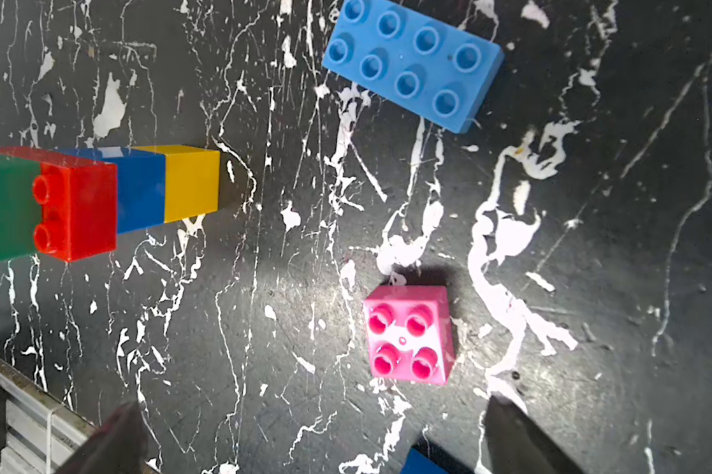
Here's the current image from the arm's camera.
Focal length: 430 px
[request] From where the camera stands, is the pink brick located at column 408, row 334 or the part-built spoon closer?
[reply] the part-built spoon
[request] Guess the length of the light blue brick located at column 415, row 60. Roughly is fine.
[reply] roughly 65 mm
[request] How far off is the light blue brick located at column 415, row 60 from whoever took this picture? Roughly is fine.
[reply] roughly 161 mm
